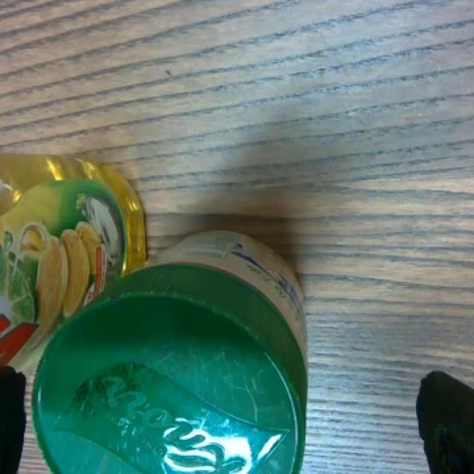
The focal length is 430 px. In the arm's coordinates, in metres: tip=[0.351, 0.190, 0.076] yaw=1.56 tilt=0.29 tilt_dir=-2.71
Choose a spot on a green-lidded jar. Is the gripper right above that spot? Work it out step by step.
Green-lidded jar: pixel (170, 386)
Where the gripper would land: (230, 392)
Gap right in the picture ≈ -0.013 m
Gap up in the picture ≈ 0.000 m
Picture right, in the arm's axes = (cos(yaw), sin(yaw)) = (cos(1.56), sin(1.56)) = (0.011, 1.000)
Picture up, in the arm's axes = (-sin(yaw), cos(yaw)) = (-1.000, 0.011)
Move = gap right × picture right + gap up × picture up = -0.013 × (0.011, 1.000) + 0.000 × (-1.000, 0.011) = (0.000, -0.013) m
Target = tip + move = (0.351, 0.190) + (0.000, -0.013) = (0.351, 0.177) m
Length of the move = √(0.000² + (-0.013)²) = 0.013 m
Lined up (within 0.02 m)? 0.013 < 0.02, so yes
